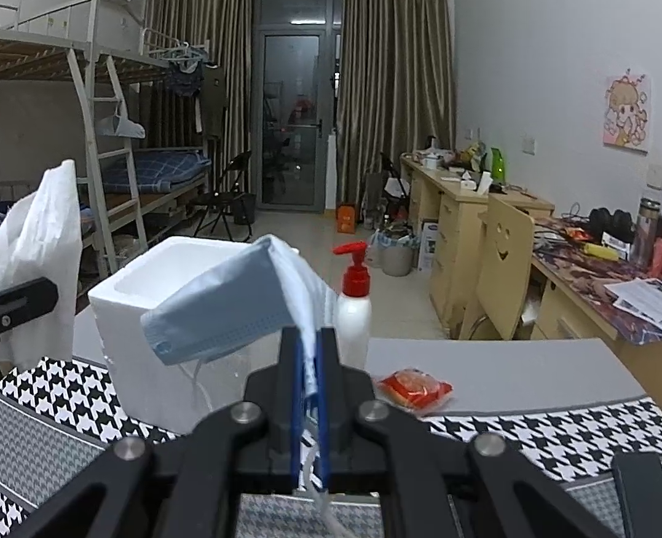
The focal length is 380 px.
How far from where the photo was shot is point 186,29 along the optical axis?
3204 mm

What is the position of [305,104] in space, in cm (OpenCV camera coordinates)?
(-25.8, -172.8, 369.8)

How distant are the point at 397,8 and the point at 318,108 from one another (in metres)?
1.383

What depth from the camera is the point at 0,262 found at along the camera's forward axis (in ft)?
0.428

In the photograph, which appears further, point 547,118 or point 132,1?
point 132,1

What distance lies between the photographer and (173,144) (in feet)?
11.946

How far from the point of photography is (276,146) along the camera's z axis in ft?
12.703

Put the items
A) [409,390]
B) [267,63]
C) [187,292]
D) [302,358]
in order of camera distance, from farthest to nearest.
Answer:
[267,63] → [409,390] → [187,292] → [302,358]

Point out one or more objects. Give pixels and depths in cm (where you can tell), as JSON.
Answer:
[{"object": "light blue face mask", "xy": [227, 308], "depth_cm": 17.7}, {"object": "foam box", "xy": [156, 296]}, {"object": "red packet", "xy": [414, 388], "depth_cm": 42.8}, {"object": "towel", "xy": [30, 240], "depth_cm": 14.5}, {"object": "dark phone", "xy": [645, 505]}, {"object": "pump bottle", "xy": [354, 308], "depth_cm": 36.8}]

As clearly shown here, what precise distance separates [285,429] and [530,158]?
2377mm

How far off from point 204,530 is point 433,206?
8.882 feet

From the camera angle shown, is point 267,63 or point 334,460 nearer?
point 334,460

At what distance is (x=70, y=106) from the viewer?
2.407 meters

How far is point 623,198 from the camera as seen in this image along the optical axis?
1162mm

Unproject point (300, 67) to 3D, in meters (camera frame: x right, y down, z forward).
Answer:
(-0.301, -2.109, 3.550)

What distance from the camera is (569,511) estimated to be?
4.8 cm

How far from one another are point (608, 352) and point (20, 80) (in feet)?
10.923

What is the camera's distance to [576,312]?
771mm
